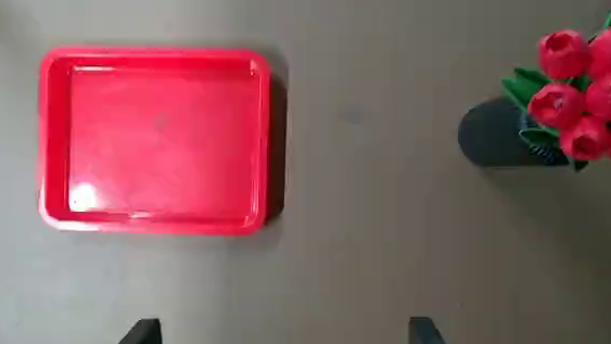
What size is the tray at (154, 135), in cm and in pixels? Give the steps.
True size ≈ 33.0 cm
Edge pixels: (39, 136), (267, 142)
Size in the image = √((267 − 39)² + (142 − 136)²) = 228 px
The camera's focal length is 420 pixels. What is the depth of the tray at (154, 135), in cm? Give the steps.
Distance from the camera = focal length × true size / size in the image = 420 × 33.0 / 228 = 60.8 cm
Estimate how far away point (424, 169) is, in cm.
62.0
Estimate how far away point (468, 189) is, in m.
0.62
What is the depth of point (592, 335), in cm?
61.8
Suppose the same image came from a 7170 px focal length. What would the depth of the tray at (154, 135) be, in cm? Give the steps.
Distance from the camera = focal length × true size / size in the image = 7170 × 33.0 / 228 = 1037.8 cm
